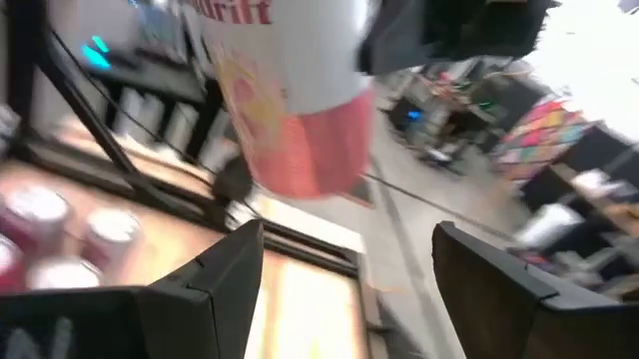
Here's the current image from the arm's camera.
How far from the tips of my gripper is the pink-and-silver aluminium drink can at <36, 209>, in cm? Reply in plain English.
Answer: 42.1 centimetres away.
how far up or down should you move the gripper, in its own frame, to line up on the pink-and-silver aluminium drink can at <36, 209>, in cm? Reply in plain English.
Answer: Move the gripper 10.2 centimetres down.
